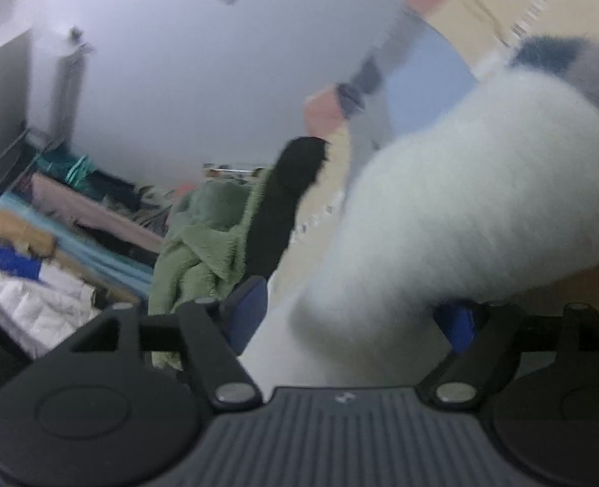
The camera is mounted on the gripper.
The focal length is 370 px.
<question>Which of the spot at (239,29) and the spot at (48,110) is at the front, depth-wise?</question>
<answer>spot at (239,29)</answer>
<question>If I'm looking through this camera, how far away is the spot at (36,231) (meters)? A rough figure will do. Leave out the unit.</question>
<answer>1.5</answer>
<question>How far would I have to move to get from the spot at (466,468) to the spot at (296,166) in a straight line (meters)? A rough figure will do. Leave out the unit.</question>
<answer>0.8</answer>
<question>how far apart the spot at (48,110) and the spot at (36,231)
Report lengths in meters. A rough figure will do. Leave out the unit.</question>
<answer>0.9</answer>
<question>Which of the spot at (122,209) and the spot at (290,203) is at the greater distance from the camera?</question>
<answer>spot at (122,209)</answer>
<question>Tell me which of the spot at (296,166) and the spot at (466,468) sits nearer to the lens.</question>
<answer>spot at (466,468)</answer>
